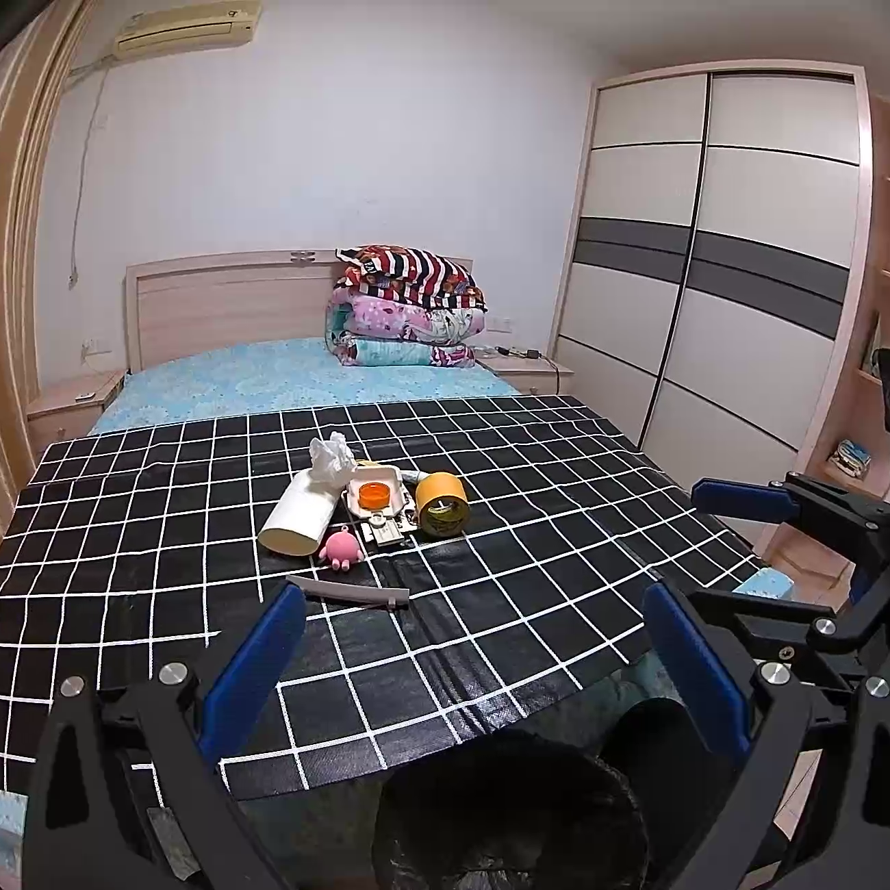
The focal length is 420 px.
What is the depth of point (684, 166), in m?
1.498
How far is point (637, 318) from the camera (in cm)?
199.9
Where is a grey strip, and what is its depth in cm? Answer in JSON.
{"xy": [782, 301], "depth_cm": 128.0}
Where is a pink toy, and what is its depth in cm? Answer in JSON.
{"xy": [341, 551], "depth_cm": 32.2}
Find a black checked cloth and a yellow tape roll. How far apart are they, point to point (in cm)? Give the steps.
Black checked cloth: pixel (129, 551), depth ≈ 27.7 cm
Yellow tape roll: pixel (440, 496), depth ≈ 36.4 cm
Difference across the image ≈ 28.4 cm
Depth difference = 36.4 - 27.7 = 8.7 cm
Total distance = √(difference across the image² + depth difference²) = √(28.4² + 8.7²) = 29.7 cm
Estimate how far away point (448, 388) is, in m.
1.592
